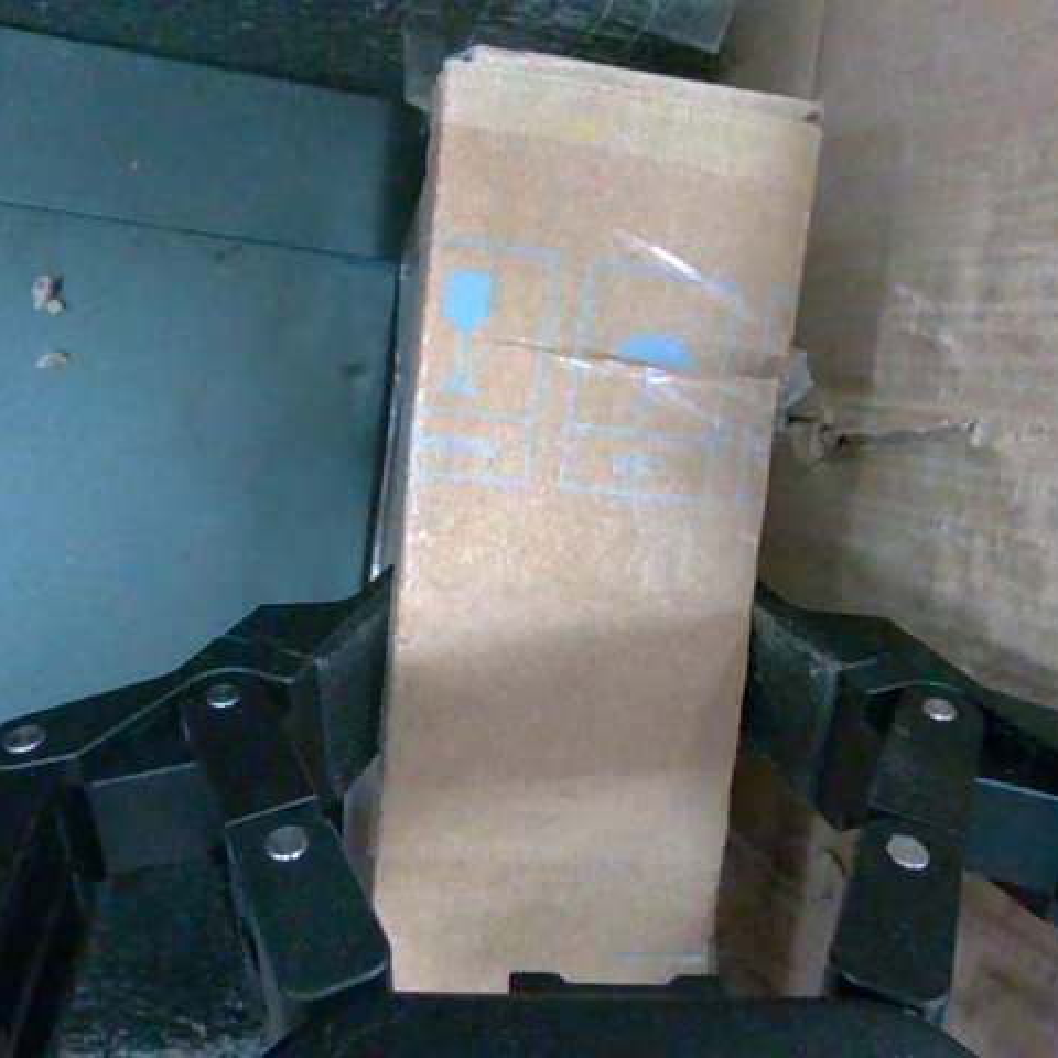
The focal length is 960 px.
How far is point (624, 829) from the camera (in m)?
0.143
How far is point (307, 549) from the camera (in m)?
0.298
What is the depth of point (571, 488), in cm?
13.7
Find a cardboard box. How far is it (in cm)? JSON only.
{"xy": [613, 214], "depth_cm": 13.4}
